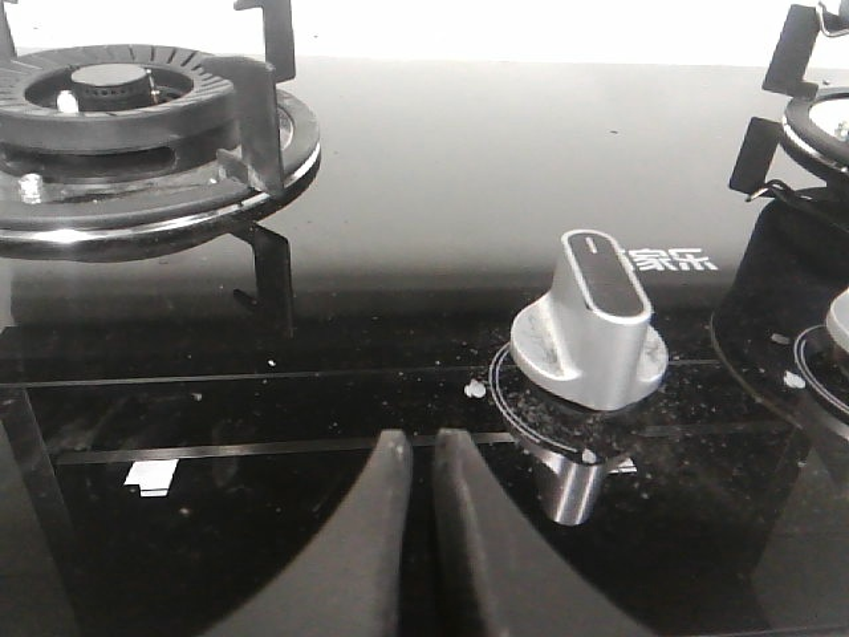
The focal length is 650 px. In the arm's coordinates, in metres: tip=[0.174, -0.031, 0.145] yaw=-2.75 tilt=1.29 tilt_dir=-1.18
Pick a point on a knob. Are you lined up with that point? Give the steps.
Knob: pixel (585, 341)
Where the gripper would land, going straight down: (415, 593)
Error right in the picture ≈ 0.042 m
Error up in the picture ≈ 0.051 m
Picture right, in the arm's axes = (cos(yaw), sin(yaw)) = (cos(-2.75), sin(-2.75)) = (-0.924, -0.382)
Picture up, in the arm's axes = (-sin(yaw), cos(yaw)) = (0.382, -0.924)
Move = error right × picture right + error up × picture up = 0.042 × (-0.924, -0.382) + 0.051 × (0.382, -0.924) = (-0.019, -0.063) m
New position = tip + move = (0.174, -0.031) + (-0.019, -0.063) = (0.155, -0.094) m
Distance to move = √((-0.019)² + (-0.063)²) = 0.066 m
Lined up (within 0.02 m)? 0.066 ≥ 0.02, so no
